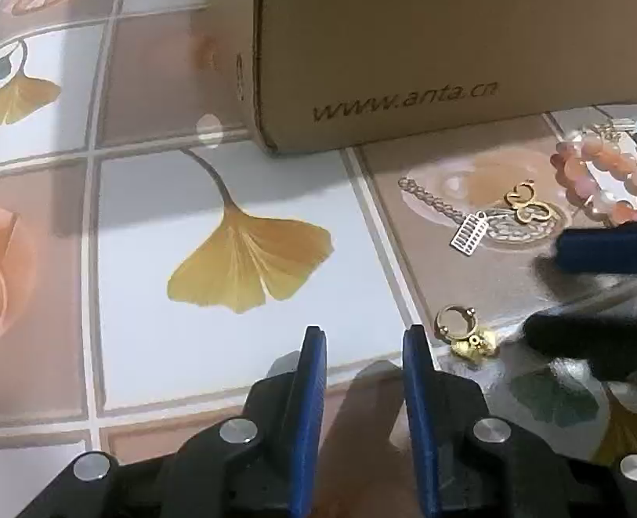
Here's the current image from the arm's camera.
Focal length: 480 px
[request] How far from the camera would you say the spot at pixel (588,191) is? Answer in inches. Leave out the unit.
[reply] 7.0
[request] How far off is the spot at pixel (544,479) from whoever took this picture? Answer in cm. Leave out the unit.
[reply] 6.3
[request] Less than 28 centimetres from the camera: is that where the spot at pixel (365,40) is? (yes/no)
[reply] yes
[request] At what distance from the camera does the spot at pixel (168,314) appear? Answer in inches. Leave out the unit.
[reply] 5.5
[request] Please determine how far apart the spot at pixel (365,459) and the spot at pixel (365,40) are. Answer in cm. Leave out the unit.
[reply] 12.1
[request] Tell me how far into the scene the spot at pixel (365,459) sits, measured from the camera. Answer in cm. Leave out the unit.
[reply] 12.1
